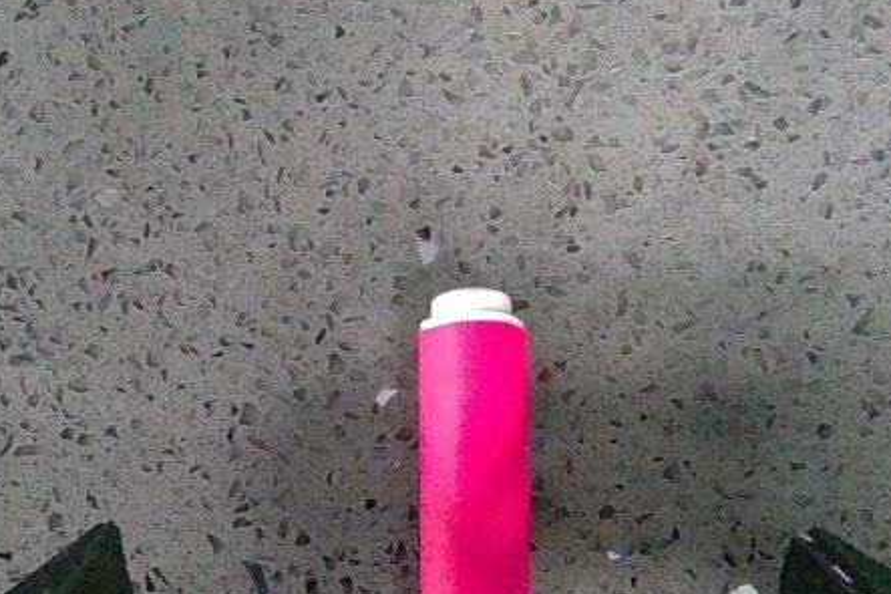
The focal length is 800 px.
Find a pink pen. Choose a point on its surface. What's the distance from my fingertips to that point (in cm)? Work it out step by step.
Where the fingertips would meet: pixel (437, 550), depth ≈ 10.0 cm
Pink pen: pixel (475, 389), depth ≈ 10.8 cm
Ahead = object depth - fingertip depth = 10.8 - 10.0 = 0.8 cm
Right of the fingertips ≈ 0.6 cm
Down from the fingertips ≈ -2.0 cm
Total distance = √(ahead² + right² + down²) = √(0.8² + 0.6² + (-2.0)²) = 2.2 cm
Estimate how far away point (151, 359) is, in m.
0.126
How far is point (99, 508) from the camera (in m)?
0.123
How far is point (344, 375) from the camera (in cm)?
12.2
